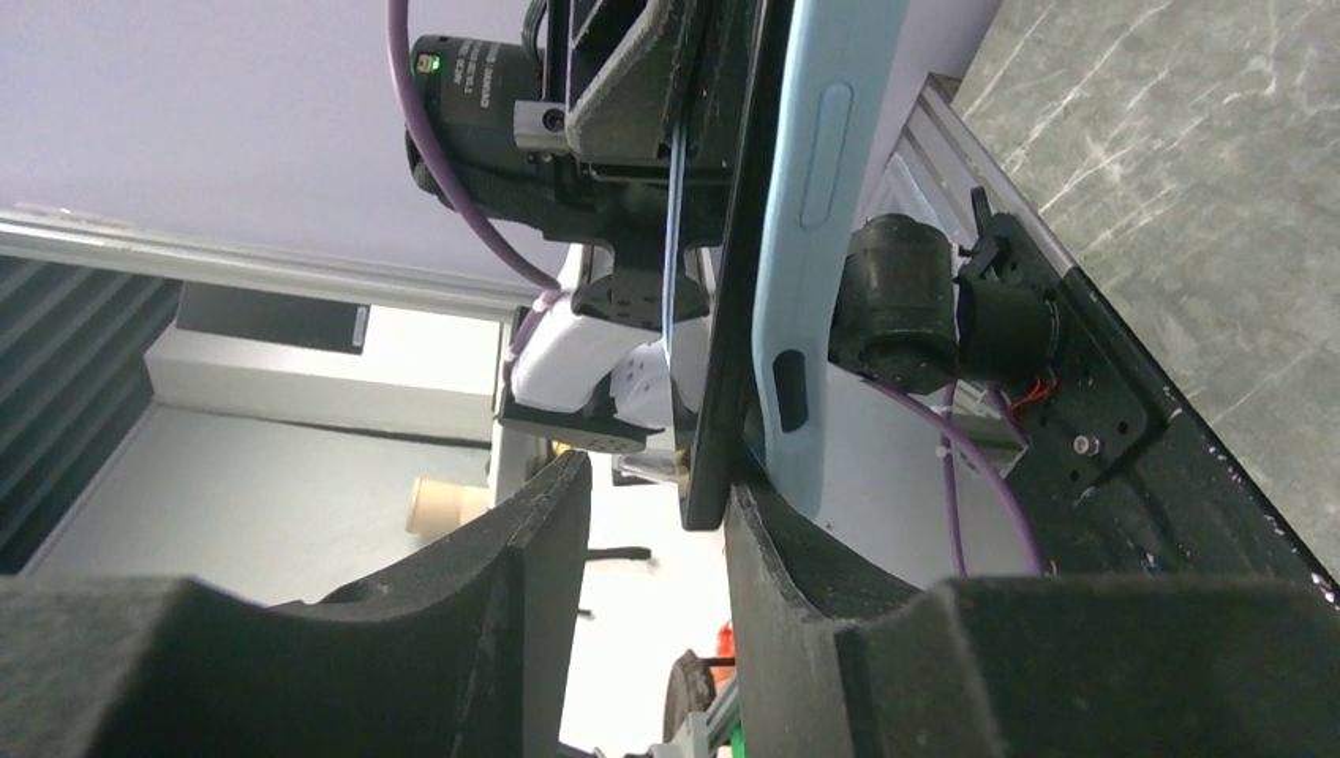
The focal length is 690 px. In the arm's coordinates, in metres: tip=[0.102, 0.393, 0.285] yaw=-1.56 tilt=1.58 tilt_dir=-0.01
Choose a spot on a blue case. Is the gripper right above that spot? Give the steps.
Blue case: at (813, 190)
Spot straight below the gripper: right of the picture
Offset right in the picture ≈ 0.080 m (measured in the arm's xy plane; from this camera angle, the point appears left of the landing spot)
Offset up in the picture ≈ -0.013 m
Picture right, in the arm's axes = (cos(yaw), sin(yaw)) = (cos(-1.56), sin(-1.56)) = (0.011, -1.000)
Picture up, in the arm's axes = (-sin(yaw), cos(yaw)) = (1.000, 0.011)
Move = offset right × picture right + offset up × picture up = 0.080 × (0.011, -1.000) + (-0.013) × (1.000, 0.011) = (-0.012, -0.080) m
Target = tip + move = (0.102, 0.393) + (-0.012, -0.080) = (0.090, 0.313) m
Distance to move = √((-0.012)² + (-0.080)²) = 0.081 m
Lined up (within 0.02 m)? 0.081 ≥ 0.02, so no
